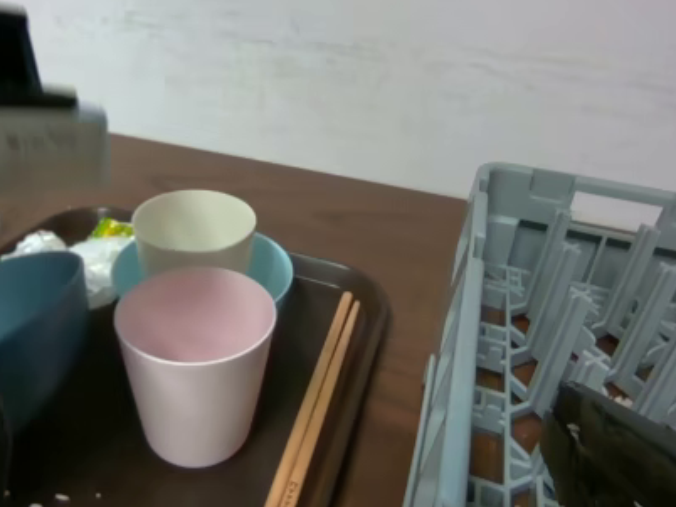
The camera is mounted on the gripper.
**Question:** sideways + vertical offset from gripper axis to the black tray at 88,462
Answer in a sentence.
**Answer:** To center the black tray at 88,462 on the tool axis, the gripper moves 9.4 centimetres left and 15.3 centimetres down.

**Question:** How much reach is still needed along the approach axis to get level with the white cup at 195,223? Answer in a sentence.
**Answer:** Projected onto the approach axis, the distance from the fingertips to the white cup at 195,223 comes to 25.4 centimetres.

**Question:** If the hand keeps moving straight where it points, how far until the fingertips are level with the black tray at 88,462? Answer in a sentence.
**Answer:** The approach depth from the fingertips to the black tray at 88,462 is about 13.5 centimetres.

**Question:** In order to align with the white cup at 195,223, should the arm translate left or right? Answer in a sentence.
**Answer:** With respect to the fingers, the white cup at 195,223 is located on the left.

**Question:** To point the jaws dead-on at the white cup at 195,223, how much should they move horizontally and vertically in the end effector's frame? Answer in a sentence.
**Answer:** The alignment correction needed for the white cup at 195,223 in the tool frame is 4.8 centimetres left and 6.9 centimetres down.

